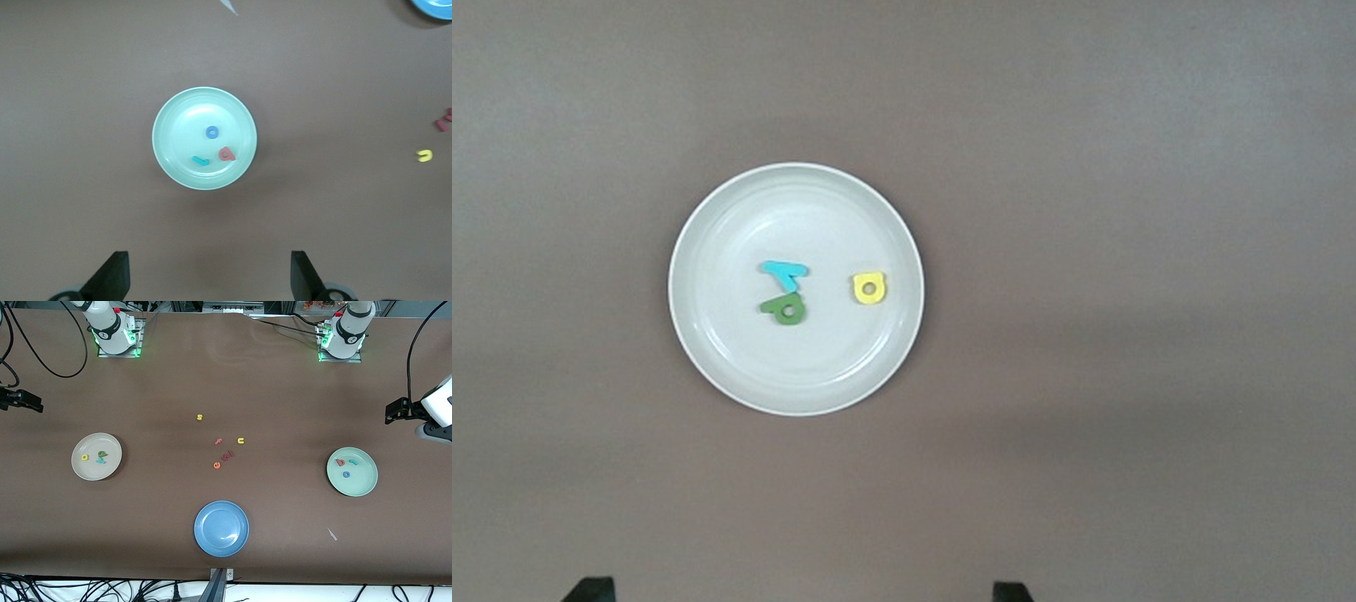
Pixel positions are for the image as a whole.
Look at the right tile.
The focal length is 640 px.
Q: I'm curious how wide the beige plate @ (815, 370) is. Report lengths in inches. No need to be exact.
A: about 8 inches
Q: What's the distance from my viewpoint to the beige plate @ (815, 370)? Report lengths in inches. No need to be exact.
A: about 21 inches
